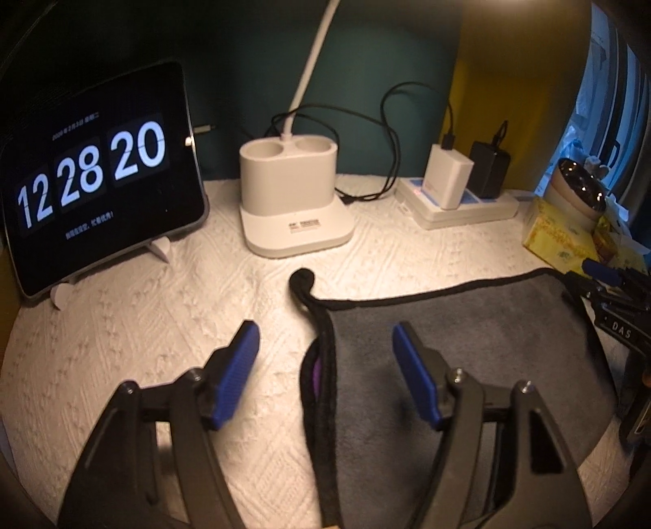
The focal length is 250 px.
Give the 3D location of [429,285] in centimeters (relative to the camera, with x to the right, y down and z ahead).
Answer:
(8.7, 1.9, 19.4)

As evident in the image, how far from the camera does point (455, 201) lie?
23.4 centimetres

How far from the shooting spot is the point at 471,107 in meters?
0.242

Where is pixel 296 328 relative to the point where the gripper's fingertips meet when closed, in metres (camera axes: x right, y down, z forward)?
(-0.018, 0.008, 0.030)

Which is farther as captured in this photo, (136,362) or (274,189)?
(274,189)

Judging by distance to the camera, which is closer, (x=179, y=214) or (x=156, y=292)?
(x=156, y=292)

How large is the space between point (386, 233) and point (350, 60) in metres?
0.179

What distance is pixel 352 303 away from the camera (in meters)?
0.169

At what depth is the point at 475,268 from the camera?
21.2 centimetres

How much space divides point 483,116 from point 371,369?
343mm

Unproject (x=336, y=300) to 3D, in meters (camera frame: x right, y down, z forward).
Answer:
(0.008, 0.025, 0.170)

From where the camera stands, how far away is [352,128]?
241 millimetres

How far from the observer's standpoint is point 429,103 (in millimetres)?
226

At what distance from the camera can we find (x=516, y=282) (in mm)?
193

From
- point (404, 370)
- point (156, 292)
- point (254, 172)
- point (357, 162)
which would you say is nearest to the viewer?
point (404, 370)

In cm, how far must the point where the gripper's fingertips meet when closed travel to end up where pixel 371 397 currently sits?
4.6

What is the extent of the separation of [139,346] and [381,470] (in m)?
0.172

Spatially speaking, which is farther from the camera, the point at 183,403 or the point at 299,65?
the point at 299,65

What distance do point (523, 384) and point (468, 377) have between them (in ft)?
0.079

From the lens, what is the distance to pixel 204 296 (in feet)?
0.563

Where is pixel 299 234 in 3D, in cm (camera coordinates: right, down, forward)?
(-2.1, -2.5, 21.1)

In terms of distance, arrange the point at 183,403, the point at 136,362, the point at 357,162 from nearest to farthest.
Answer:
the point at 183,403 → the point at 136,362 → the point at 357,162

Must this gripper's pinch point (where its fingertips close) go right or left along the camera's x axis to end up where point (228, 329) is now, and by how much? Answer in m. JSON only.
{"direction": "left", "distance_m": 0.064}

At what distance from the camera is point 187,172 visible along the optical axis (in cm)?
19.3

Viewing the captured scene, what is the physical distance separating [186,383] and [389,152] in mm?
294

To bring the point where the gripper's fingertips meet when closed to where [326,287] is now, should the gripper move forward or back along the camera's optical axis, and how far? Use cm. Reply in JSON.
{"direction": "forward", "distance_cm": 5.7}

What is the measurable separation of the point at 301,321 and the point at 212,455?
12.2cm
